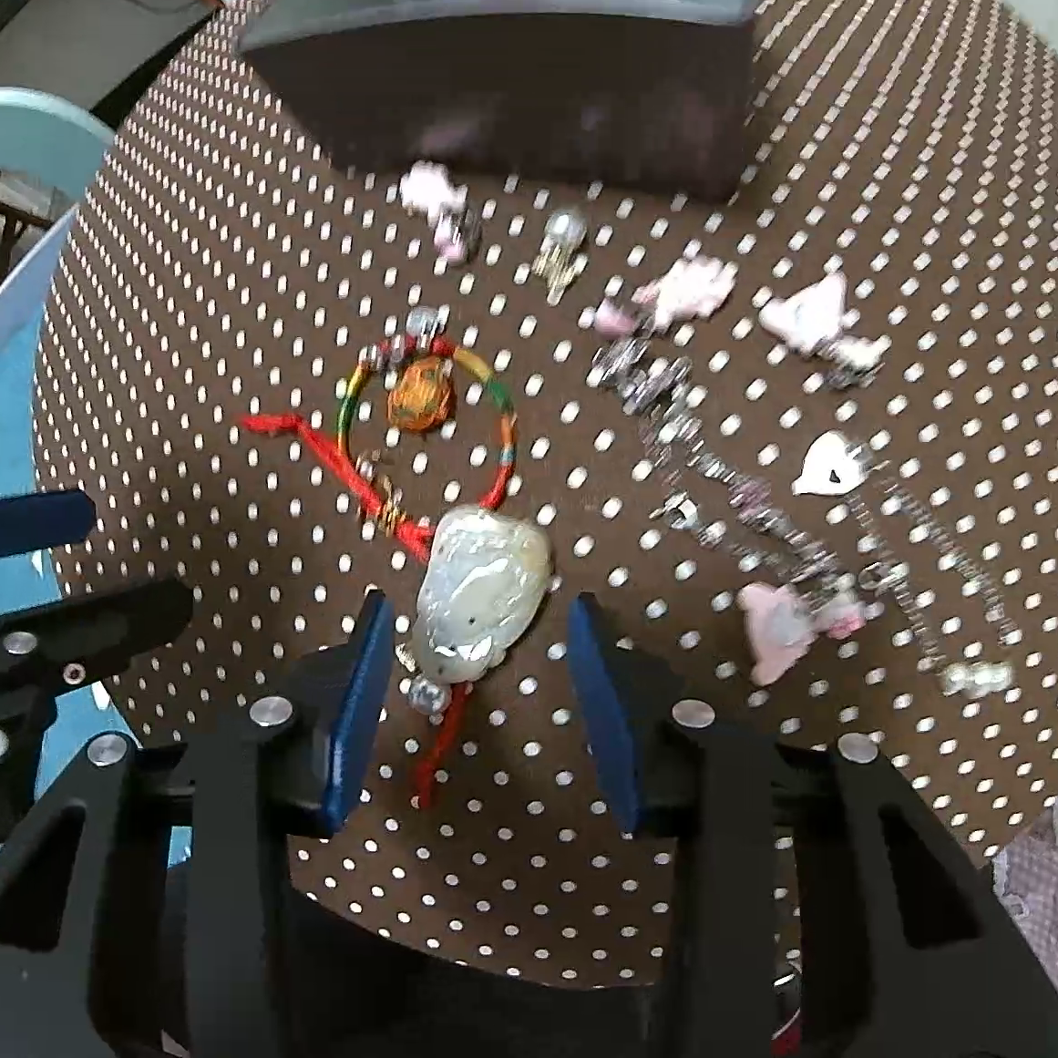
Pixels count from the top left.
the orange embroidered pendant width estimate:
0.018 meters
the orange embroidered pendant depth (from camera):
0.142 meters
